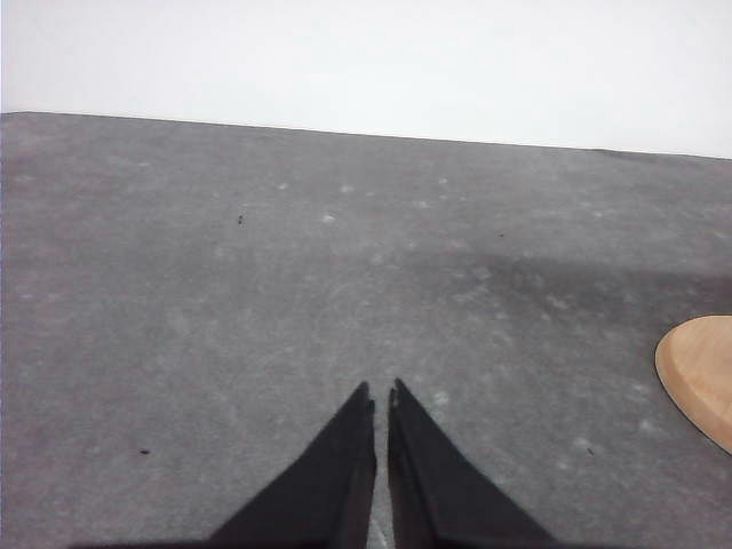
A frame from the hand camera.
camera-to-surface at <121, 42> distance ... 0.641 m
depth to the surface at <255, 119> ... 0.701 m
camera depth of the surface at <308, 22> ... 0.642 m
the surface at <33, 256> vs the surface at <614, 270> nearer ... The surface at <33, 256>
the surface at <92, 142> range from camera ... 0.600 m
